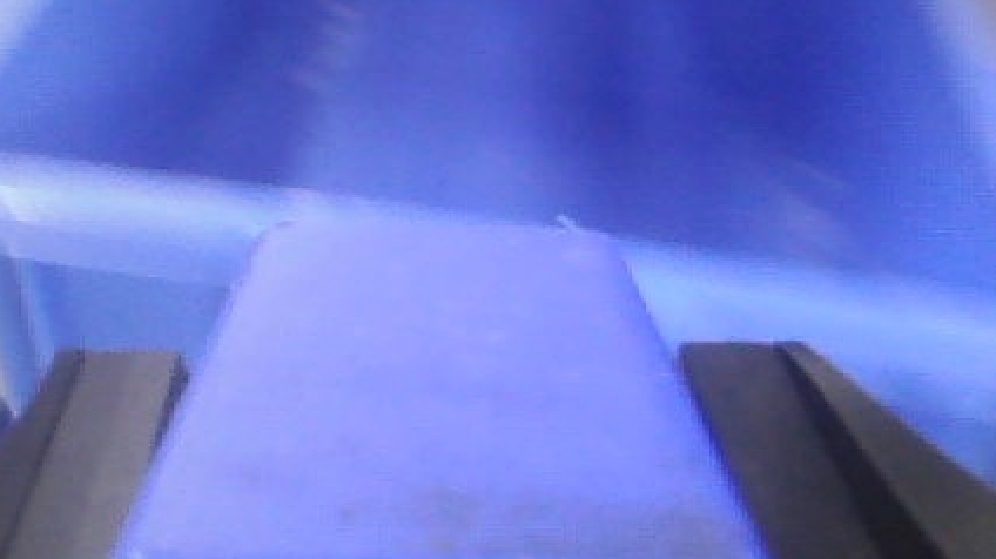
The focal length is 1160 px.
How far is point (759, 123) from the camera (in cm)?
65.1
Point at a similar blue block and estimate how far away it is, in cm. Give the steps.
Position in the image: (442, 454)
Opposite edges: (156, 465), (719, 465)
Apparent size = 719 − 156 = 563 px
Physical size ≈ 3.8 cm
Depth = focal length × physical size ÷ apparent size = 1160 × 3.8 ÷ 563 = 7.8 cm
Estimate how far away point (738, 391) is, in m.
0.102
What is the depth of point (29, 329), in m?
0.368
